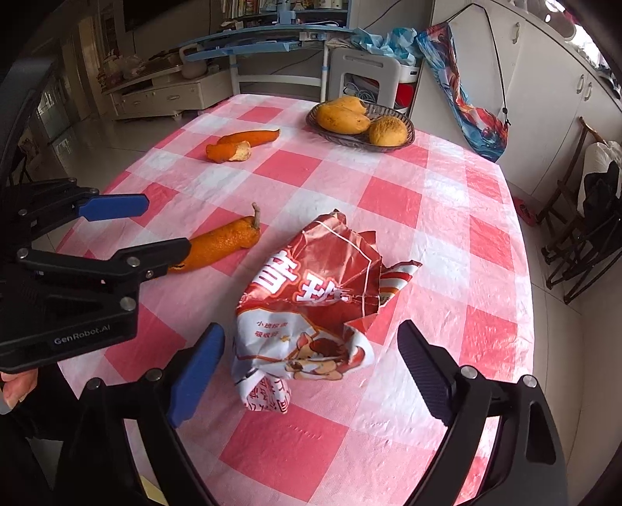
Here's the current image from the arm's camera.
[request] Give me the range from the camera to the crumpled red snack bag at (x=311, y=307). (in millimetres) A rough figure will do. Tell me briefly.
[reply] 122 mm, roughly.
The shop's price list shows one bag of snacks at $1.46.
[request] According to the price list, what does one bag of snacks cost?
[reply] One bag of snacks costs $1.46.
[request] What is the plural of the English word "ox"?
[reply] The plural of "ox" is "oxen".
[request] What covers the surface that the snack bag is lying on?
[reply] It is covered by a pink and white checked tablecloth.
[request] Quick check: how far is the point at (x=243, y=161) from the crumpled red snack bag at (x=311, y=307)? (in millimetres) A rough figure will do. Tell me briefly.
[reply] 193 mm
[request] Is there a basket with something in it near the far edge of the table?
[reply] Yes, there is.
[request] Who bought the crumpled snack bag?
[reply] Can't tell from the photo.
